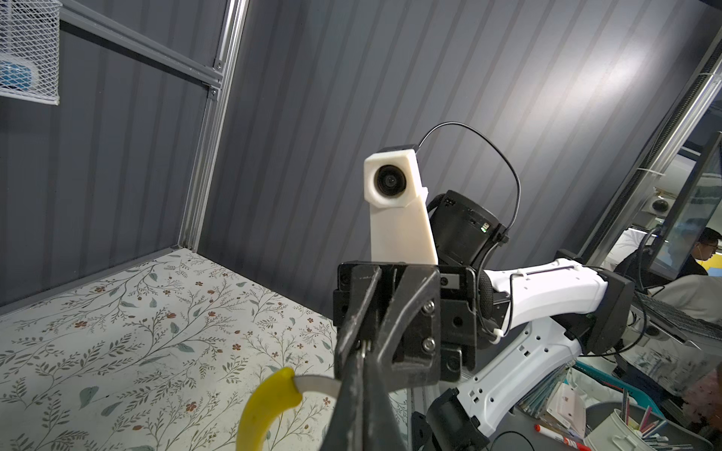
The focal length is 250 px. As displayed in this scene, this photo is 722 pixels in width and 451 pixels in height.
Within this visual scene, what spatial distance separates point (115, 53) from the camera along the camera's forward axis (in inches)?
17.60

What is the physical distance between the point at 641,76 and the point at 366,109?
0.587 meters

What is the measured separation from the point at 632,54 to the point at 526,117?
0.219 meters

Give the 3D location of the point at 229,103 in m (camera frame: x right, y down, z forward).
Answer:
(-0.358, -0.312, 0.691)

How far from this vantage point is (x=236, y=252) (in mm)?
785

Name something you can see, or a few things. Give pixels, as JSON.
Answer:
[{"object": "keyring", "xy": [269, 404]}]

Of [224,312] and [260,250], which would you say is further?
[260,250]

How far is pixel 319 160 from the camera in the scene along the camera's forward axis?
680mm

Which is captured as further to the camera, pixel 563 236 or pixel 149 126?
pixel 563 236

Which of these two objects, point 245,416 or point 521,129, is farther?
point 521,129

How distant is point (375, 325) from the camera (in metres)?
0.161

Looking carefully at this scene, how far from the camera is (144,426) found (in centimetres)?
35.4

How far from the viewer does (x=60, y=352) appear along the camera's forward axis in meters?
0.394

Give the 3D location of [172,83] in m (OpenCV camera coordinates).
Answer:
(-0.422, -0.297, 0.565)

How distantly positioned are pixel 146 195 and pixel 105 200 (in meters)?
0.087

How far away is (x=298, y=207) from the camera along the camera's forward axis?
0.718m

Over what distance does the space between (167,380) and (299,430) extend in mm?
232

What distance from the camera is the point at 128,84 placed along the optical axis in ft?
1.590
